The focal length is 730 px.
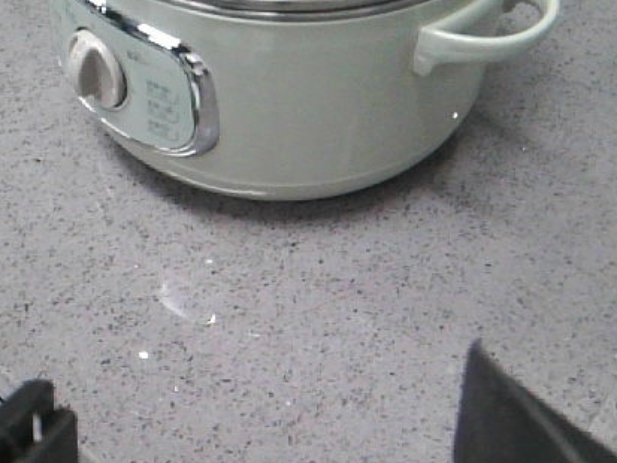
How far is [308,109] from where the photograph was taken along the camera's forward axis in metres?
0.34

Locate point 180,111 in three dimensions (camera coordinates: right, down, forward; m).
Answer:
(-0.060, -0.056, 0.339)

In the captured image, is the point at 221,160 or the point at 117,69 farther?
the point at 221,160

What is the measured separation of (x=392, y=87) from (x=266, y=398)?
0.15 meters

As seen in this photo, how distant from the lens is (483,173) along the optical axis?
1.453 ft

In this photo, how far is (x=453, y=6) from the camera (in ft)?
1.08

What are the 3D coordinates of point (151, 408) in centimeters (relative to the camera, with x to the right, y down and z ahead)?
(-7.2, 8.2, 33.6)

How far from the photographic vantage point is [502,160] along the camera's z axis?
1.480 feet

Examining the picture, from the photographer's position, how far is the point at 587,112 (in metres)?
0.48

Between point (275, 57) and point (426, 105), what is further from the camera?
point (426, 105)

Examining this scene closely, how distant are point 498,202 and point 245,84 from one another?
0.18 metres

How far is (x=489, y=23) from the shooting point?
0.35 m

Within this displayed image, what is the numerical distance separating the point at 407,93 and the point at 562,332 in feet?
0.47

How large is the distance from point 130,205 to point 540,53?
298mm

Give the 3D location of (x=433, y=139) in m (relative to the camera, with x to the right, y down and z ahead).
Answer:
(0.066, -0.049, 0.399)

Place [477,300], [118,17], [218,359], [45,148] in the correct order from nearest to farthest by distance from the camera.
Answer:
[118,17], [218,359], [477,300], [45,148]

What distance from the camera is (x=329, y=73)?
32.6cm

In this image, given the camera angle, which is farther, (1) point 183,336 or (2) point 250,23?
(1) point 183,336

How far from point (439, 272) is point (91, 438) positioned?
0.19 metres

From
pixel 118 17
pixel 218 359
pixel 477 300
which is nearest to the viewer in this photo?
pixel 118 17

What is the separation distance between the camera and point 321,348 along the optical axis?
1.189 feet

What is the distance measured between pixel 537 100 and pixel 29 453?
448 mm

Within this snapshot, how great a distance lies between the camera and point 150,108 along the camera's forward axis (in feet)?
1.13
